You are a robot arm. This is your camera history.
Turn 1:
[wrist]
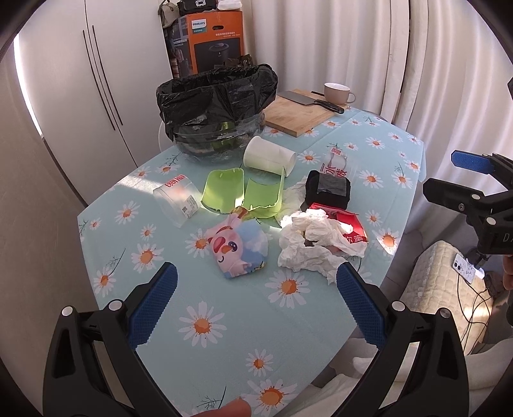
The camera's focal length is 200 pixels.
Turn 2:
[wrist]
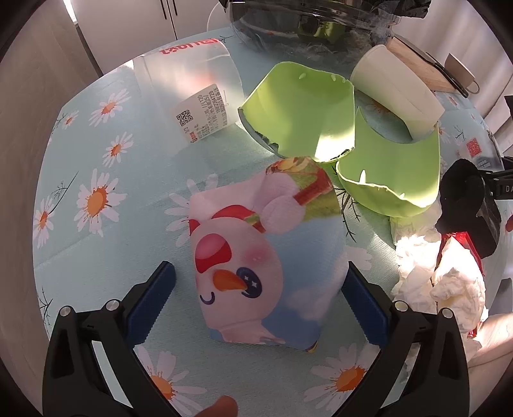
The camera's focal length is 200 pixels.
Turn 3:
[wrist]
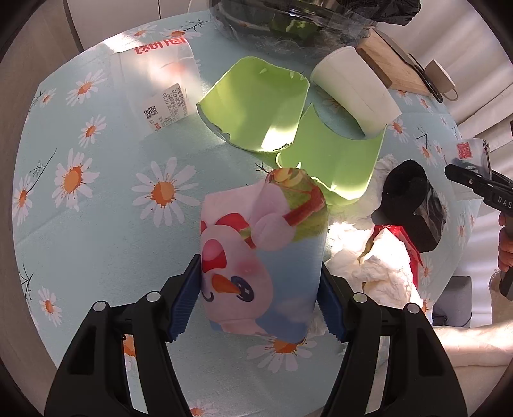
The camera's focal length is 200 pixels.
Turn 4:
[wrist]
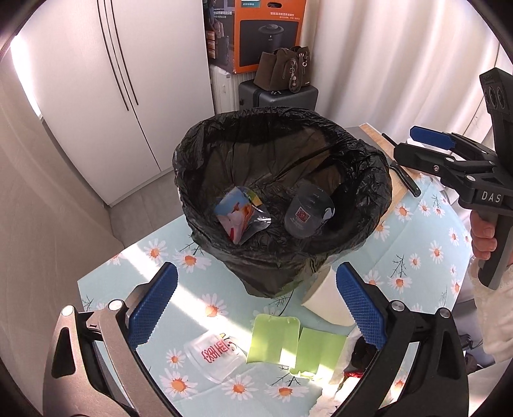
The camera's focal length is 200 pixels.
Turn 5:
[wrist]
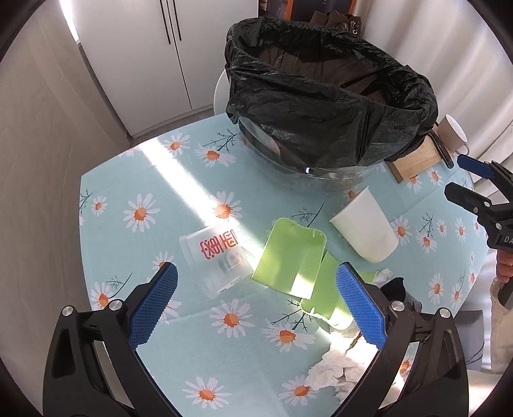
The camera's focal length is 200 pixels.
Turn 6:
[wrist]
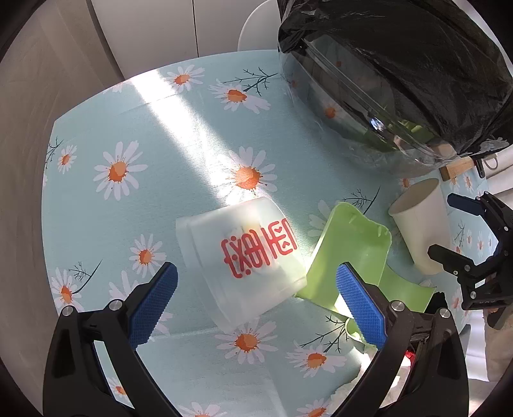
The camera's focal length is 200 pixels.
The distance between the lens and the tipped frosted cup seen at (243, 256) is 90 millimetres.
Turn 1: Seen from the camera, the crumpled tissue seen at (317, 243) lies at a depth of 257 millimetres.
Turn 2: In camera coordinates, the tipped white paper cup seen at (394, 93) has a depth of 122 millimetres.
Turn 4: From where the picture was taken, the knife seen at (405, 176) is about 414 millimetres away.
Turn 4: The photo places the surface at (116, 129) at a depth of 865 millimetres.
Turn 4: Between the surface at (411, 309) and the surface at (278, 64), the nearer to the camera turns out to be the surface at (411, 309).
